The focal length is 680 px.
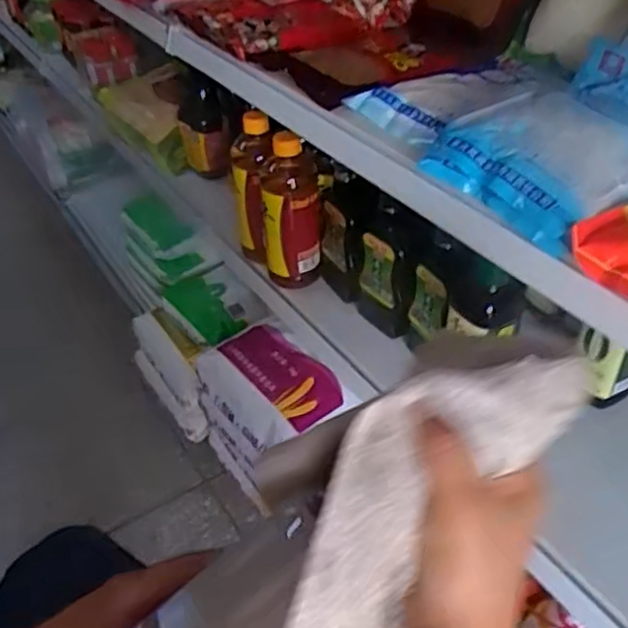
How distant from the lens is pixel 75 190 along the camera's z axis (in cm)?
219.3

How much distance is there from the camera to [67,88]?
191.9 centimetres

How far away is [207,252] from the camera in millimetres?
1354

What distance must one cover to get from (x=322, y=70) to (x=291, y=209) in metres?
0.185

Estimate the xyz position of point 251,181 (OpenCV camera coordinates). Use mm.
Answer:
(-87, -185, 948)

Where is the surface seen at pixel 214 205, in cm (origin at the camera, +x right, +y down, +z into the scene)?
(-18.8, -20.6, 128.6)

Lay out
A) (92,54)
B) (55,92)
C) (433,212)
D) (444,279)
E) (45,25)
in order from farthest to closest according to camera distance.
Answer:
(55,92)
(45,25)
(92,54)
(444,279)
(433,212)

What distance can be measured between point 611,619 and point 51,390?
1.465 m

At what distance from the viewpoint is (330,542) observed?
306 millimetres

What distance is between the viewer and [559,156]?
1.612 ft

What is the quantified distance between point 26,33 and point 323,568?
84.34 inches

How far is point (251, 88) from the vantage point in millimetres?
770

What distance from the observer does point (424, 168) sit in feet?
1.857

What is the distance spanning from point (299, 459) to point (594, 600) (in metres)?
0.381

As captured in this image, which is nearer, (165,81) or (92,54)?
(165,81)

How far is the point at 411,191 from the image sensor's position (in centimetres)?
59.2

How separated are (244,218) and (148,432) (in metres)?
0.682

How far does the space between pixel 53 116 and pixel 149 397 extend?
3.521ft

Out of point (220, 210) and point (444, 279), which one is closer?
point (444, 279)

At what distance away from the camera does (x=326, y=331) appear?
99.0 centimetres

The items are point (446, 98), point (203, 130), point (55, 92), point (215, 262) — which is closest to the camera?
point (446, 98)

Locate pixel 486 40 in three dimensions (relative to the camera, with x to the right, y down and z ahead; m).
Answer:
(0.209, -0.332, 0.816)

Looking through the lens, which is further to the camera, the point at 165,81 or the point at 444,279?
the point at 165,81
